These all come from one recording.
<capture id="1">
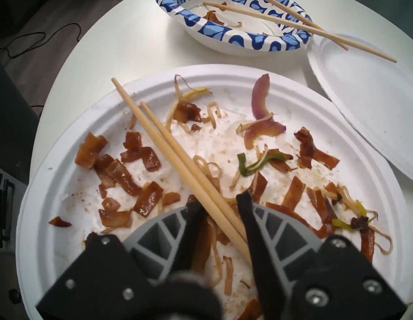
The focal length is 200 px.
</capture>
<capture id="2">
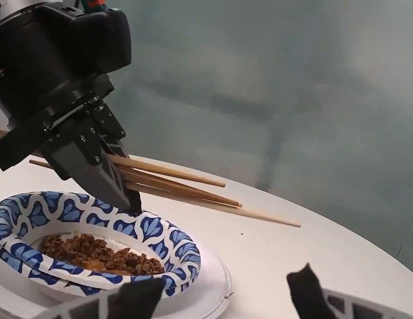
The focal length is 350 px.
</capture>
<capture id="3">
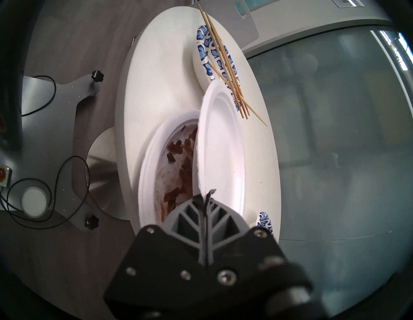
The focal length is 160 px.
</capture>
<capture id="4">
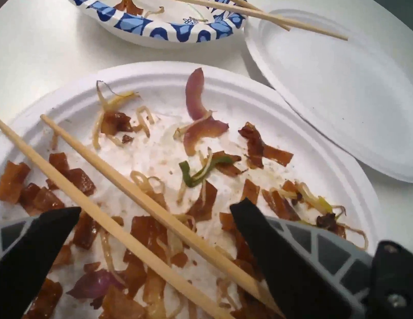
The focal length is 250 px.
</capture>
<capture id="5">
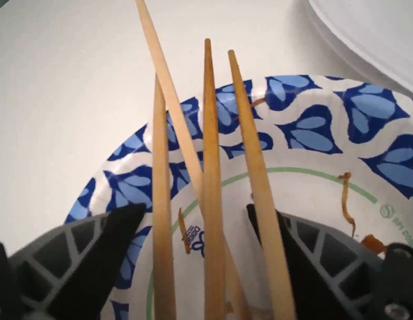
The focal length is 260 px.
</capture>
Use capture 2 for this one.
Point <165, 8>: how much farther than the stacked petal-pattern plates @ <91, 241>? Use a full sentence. Depth-wise, point <165, 8> exceeds the stacked petal-pattern plates @ <91, 241> by 33.0 inches.
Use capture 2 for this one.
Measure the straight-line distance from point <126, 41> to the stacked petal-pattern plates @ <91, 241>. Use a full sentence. The vector from point <126, 41> to the stacked petal-pattern plates @ <91, 241> has a length of 8.0 inches.
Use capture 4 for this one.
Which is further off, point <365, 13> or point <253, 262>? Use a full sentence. Comparing point <365, 13> with point <253, 262>, the object at greater depth is point <365, 13>.
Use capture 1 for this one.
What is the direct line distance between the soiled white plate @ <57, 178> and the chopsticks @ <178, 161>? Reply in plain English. Straight-line distance, the soiled white plate @ <57, 178> to the chopsticks @ <178, 161>: 3.0 inches.
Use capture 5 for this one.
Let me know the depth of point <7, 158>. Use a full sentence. Point <7, 158> sits 7.9 inches from the camera.
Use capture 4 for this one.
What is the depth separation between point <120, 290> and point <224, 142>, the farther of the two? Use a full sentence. Seen from the camera, point <224, 142> lies further off than point <120, 290> by about 2.8 inches.
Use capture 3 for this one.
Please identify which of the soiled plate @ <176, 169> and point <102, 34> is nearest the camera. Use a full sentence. Looking at the soiled plate @ <176, 169> and point <102, 34>, the camera sits closer to the soiled plate @ <176, 169>.
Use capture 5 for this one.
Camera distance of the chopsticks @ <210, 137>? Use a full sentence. Measured from the camera, the chopsticks @ <210, 137> are 3.8 inches away.
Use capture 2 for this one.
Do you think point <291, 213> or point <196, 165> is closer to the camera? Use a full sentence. Between point <291, 213> and point <196, 165>, the one more in the foreground is point <291, 213>.
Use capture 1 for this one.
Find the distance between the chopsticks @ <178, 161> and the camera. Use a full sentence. From the look of it, the chopsticks @ <178, 161> are 5.1 inches from the camera.
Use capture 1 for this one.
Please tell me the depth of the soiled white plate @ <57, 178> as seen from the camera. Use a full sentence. The distance between the lens and the soiled white plate @ <57, 178> is 4.5 inches.
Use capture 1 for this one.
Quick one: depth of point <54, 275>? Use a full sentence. The depth of point <54, 275> is 3.8 inches.
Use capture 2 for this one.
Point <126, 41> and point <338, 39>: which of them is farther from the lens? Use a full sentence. Of point <126, 41> and point <338, 39>, the camera is farther from point <338, 39>.
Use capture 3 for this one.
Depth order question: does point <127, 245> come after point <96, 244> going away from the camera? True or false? true
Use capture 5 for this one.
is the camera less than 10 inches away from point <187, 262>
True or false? true
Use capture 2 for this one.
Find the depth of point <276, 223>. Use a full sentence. In camera coordinates, point <276, 223> has a depth of 26.7 inches.
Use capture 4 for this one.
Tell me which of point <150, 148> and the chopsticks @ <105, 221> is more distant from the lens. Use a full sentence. Of the pair point <150, 148> and the chopsticks @ <105, 221>, the one farther out is point <150, 148>.
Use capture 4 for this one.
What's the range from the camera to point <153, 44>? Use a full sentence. The camera's distance to point <153, 44> comes out to 7.5 inches.
